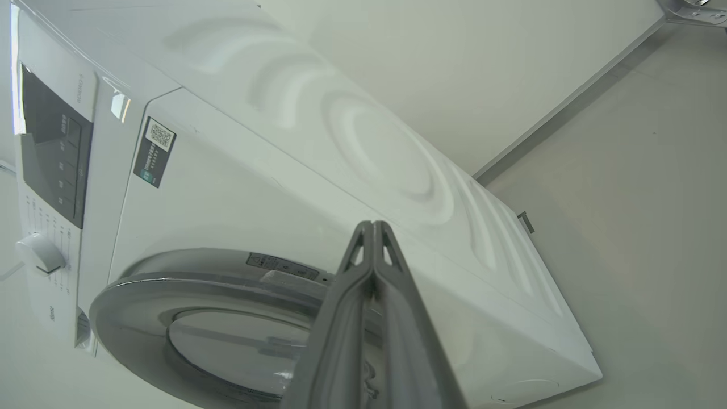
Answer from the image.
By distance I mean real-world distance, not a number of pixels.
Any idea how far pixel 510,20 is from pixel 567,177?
~15.4 in
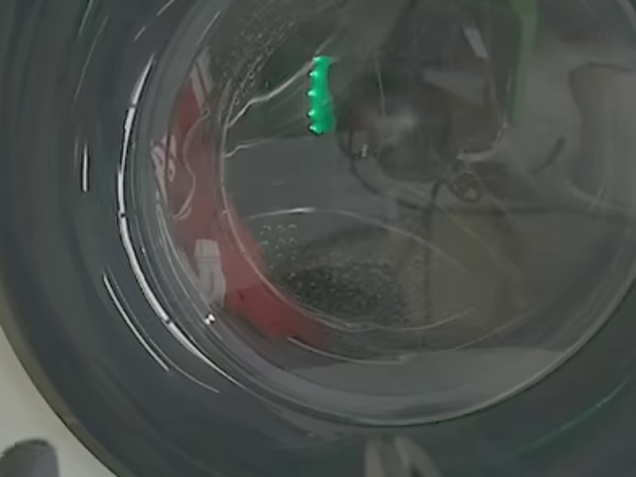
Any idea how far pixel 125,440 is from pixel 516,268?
~9.3 in
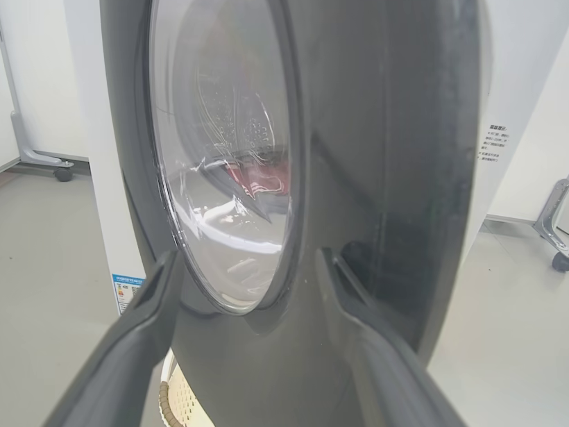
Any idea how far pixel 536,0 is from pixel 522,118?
~4.8 in
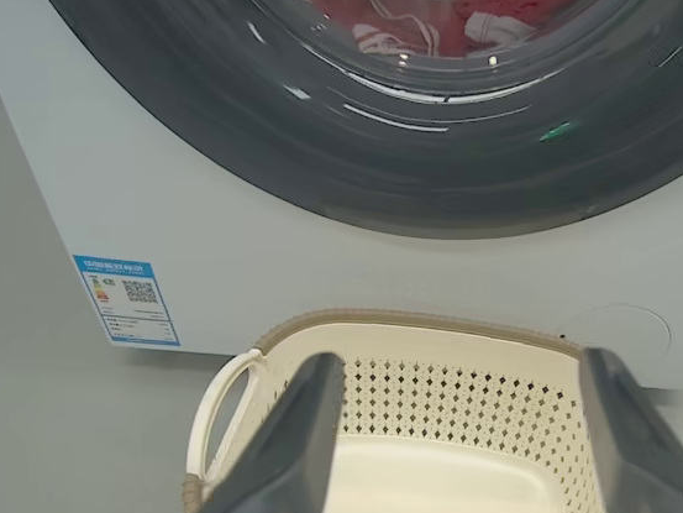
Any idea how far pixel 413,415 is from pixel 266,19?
~12.1 in
